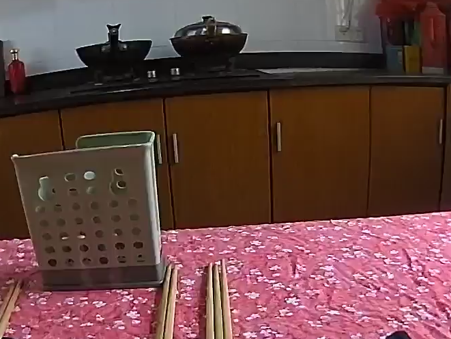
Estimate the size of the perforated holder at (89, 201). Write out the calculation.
Real size ~ 15.8 cm
Opposite edges: (83, 136), (92, 287)
Size in the image = sqrt((92 - 83)**2 + (287 - 136)**2) = 151 px
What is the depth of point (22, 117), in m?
1.43
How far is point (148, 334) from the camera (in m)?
0.35
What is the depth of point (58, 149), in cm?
148.4
